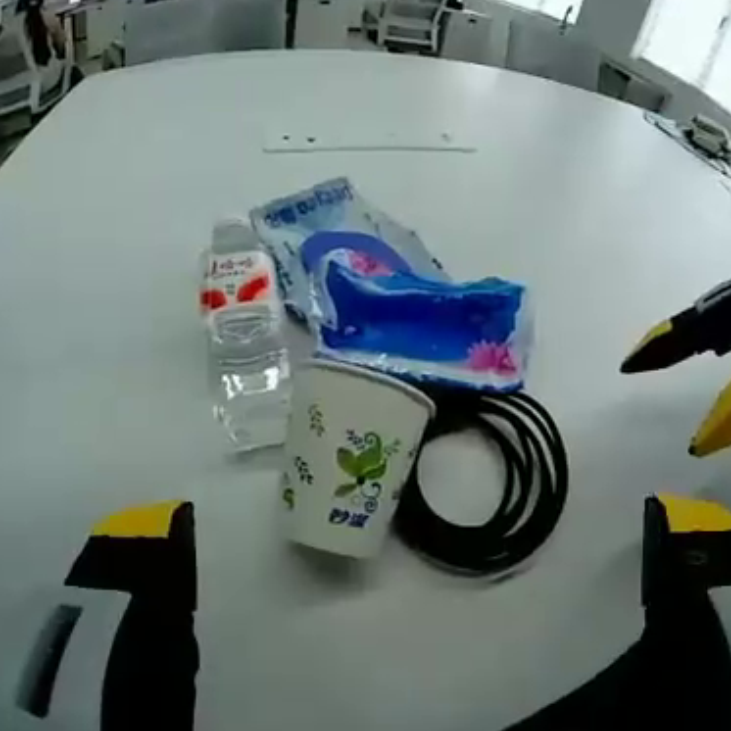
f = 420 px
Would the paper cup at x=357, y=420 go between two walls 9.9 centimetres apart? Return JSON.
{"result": true}

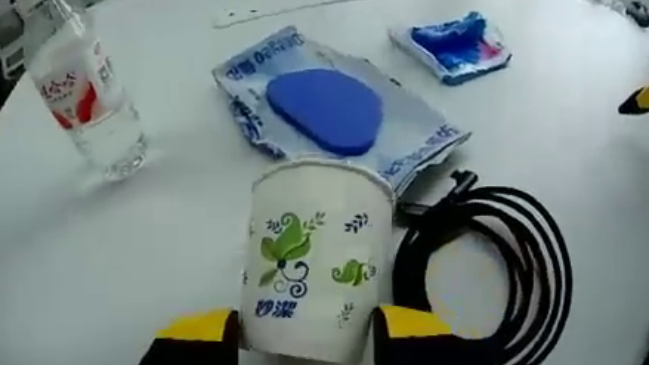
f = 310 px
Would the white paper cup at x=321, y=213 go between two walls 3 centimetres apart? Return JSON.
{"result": false}

